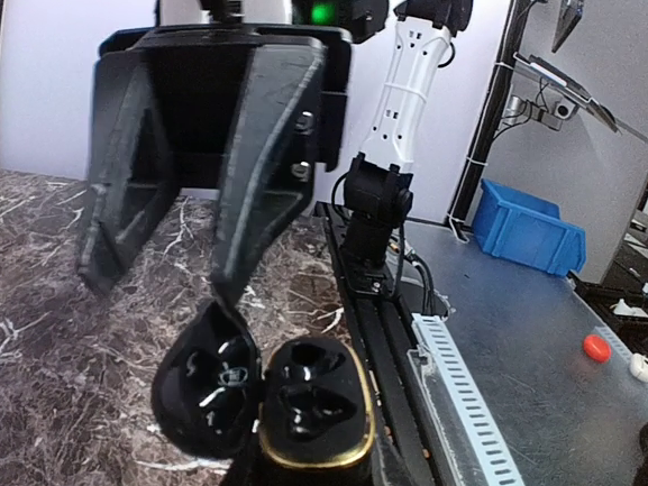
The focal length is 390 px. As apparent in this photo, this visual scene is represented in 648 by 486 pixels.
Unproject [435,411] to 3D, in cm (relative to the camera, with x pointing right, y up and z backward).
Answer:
(10.3, -15.3, -32.1)

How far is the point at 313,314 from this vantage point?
42.1cm

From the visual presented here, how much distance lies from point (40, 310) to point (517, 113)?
82.6cm

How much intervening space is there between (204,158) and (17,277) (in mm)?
347

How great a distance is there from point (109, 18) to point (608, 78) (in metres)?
1.264

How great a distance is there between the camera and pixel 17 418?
20.0 centimetres

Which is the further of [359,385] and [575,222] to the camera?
[575,222]

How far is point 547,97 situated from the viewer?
760 millimetres

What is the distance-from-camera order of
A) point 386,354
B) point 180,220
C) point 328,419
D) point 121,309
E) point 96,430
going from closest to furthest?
point 328,419 < point 96,430 < point 121,309 < point 386,354 < point 180,220

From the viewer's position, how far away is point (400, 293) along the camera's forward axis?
493mm

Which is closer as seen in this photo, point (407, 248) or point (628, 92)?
point (407, 248)

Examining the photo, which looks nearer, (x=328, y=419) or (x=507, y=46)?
(x=328, y=419)

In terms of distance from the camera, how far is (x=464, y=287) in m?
0.556

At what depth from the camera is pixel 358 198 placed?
486 millimetres

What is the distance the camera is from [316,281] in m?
0.487

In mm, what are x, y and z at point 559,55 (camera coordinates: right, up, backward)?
(620, 485, -795)

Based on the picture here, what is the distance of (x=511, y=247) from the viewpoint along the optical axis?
686mm

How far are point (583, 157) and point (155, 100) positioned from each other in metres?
1.212

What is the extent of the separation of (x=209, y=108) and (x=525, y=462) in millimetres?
362

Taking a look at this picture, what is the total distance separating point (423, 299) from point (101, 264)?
0.458 metres

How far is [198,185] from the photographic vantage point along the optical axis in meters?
0.158

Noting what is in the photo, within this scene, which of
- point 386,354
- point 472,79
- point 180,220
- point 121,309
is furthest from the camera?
point 472,79

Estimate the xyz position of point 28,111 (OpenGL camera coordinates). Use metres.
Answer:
(-0.594, 0.267, -0.587)
